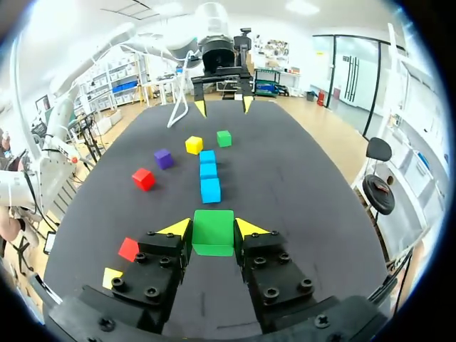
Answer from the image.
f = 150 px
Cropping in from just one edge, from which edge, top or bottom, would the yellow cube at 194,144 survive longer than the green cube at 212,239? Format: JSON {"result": "bottom"}
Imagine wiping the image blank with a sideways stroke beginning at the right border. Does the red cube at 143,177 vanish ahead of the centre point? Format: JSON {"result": "no"}
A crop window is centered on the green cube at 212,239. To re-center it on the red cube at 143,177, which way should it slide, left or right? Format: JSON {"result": "left"}
